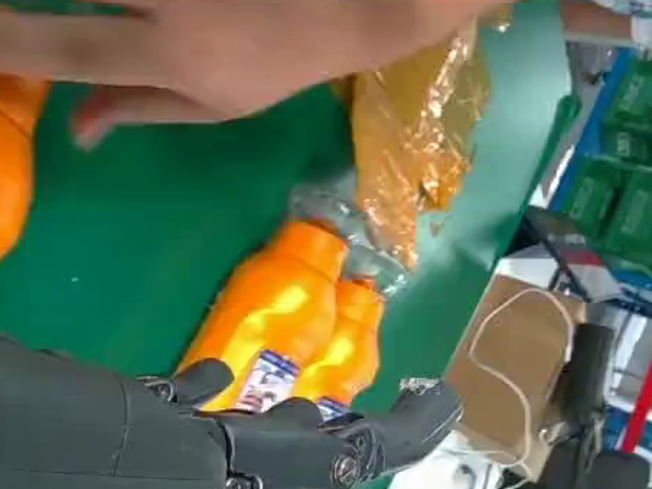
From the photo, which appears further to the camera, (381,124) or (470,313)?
(470,313)

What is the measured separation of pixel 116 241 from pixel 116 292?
3.0 cm

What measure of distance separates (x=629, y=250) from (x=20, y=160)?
2.580m

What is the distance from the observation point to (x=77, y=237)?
320 mm

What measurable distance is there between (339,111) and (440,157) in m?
0.167

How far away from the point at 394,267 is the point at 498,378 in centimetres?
38.1

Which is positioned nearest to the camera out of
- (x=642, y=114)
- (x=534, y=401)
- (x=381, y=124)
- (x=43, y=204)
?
(x=43, y=204)

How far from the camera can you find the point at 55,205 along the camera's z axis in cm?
30.5

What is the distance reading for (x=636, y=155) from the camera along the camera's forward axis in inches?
106.63

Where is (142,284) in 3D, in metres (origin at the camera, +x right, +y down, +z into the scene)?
(-0.108, 0.024, 0.363)

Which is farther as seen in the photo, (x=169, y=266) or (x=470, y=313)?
(x=470, y=313)

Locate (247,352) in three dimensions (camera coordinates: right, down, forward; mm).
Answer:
(-48, 66, 377)

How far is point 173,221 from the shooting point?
0.369 m

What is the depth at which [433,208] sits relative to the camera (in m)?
0.636

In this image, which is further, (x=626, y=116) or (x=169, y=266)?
(x=626, y=116)

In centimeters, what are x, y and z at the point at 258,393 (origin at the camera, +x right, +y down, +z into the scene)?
(-4.1, 9.1, 38.1)

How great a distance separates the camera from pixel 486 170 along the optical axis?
72.4 centimetres

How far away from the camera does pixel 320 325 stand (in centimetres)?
40.8

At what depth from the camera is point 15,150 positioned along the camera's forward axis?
0.765ft

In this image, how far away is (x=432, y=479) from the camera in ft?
2.795

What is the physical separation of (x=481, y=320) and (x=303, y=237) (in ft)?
1.601

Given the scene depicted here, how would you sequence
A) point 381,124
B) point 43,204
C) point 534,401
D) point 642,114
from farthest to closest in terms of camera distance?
point 642,114 → point 534,401 → point 381,124 → point 43,204

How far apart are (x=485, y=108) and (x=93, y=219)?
475mm
